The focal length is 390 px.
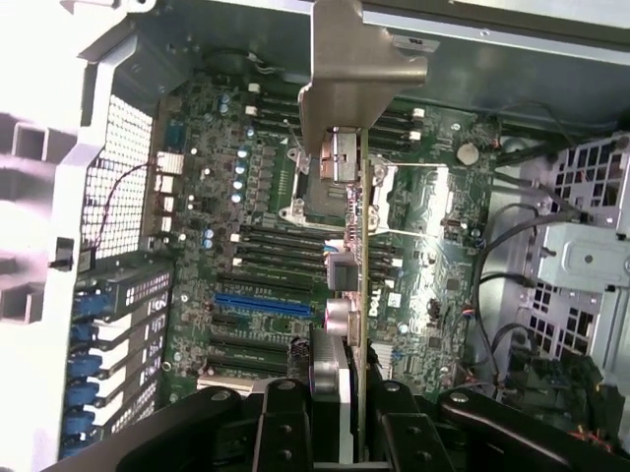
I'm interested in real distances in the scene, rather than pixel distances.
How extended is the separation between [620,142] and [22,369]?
1.905ft

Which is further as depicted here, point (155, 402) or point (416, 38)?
point (155, 402)

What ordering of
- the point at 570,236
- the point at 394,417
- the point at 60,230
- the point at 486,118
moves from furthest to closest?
the point at 486,118 → the point at 570,236 → the point at 60,230 → the point at 394,417

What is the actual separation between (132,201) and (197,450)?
257mm

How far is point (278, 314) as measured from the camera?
1.209ft

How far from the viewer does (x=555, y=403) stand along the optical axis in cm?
30.1

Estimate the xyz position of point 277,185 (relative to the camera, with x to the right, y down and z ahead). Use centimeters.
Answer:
(-3.4, -5.1, 36.0)

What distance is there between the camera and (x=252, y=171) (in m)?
0.358

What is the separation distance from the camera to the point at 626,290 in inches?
11.31

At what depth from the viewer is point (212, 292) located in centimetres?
36.8

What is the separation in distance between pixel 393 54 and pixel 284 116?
0.280 metres

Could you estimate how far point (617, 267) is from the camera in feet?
0.936

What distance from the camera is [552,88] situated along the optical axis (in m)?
0.275

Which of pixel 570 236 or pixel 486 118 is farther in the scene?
pixel 486 118

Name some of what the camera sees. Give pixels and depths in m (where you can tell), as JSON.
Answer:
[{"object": "motherboard", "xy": [247, 237], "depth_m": 0.359}, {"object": "gpu", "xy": [363, 247]}]

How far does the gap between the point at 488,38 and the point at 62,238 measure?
260mm

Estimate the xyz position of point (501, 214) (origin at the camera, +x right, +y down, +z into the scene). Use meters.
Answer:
(0.178, -0.024, 0.367)

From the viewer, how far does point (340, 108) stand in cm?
10.3
